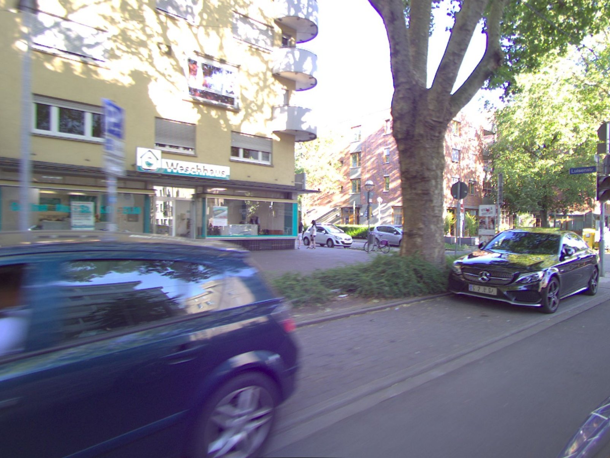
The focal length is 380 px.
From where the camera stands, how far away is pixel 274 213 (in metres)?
20.8

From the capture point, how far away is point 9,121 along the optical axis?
12.2m

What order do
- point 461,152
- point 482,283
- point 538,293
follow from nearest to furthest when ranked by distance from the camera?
point 538,293, point 482,283, point 461,152

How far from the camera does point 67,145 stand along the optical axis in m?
13.2

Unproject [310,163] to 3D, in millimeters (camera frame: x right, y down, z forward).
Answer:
(602, -6891, 41440)

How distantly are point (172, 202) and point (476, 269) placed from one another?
16384 millimetres

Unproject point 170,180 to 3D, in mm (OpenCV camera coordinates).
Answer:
(-5538, -1916, 15453)

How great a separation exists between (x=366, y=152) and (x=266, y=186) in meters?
27.9

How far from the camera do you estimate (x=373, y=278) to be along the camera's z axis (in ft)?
25.5

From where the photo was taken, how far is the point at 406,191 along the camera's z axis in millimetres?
8538

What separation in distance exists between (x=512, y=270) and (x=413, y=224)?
2207 millimetres

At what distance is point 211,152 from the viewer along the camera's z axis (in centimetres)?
1679

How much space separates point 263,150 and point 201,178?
4.57 metres

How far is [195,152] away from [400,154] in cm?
1054

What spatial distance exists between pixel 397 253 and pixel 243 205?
15.6 meters

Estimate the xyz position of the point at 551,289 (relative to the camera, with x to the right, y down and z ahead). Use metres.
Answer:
(4.27, 1.00, 6.65)

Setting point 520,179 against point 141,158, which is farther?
point 520,179

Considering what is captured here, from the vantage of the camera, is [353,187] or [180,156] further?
[353,187]

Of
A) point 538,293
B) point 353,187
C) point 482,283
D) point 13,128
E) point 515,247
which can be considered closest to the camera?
point 538,293

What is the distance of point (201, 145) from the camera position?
1651cm

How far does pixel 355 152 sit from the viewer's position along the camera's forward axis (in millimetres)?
50432

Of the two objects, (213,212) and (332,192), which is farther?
(332,192)

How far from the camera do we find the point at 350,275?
26.0ft
